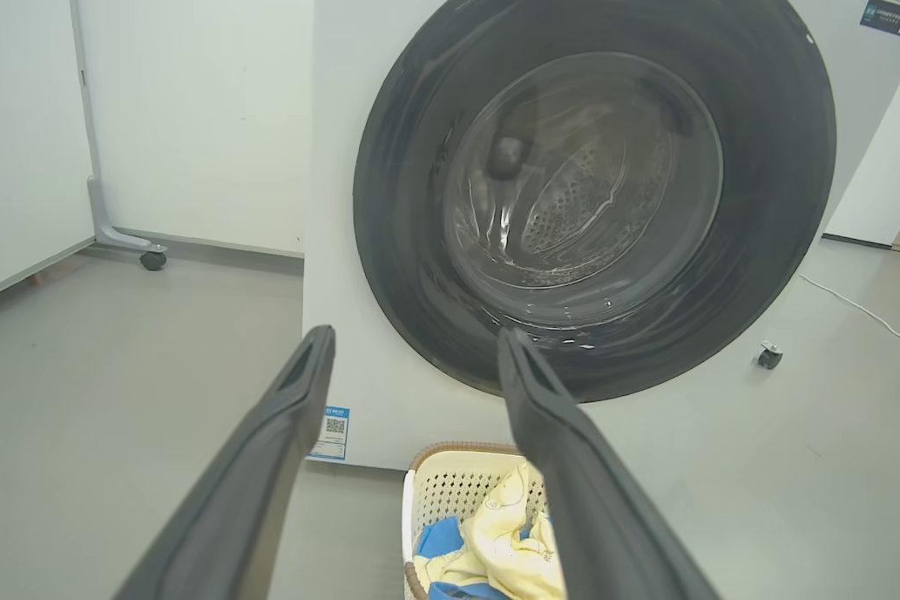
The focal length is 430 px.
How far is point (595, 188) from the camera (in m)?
0.500
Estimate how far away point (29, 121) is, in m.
0.890
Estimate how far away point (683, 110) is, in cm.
42.4
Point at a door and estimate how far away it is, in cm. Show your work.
Location: (773, 234)
Edges: (353, 187), (830, 187)
Size in the image = 830 - 353 = 477 px
Physical size ~ 47.7 cm
Distance = focal length * physical size / size in the image = 430 * 47.7 / 477 = 43.0 cm
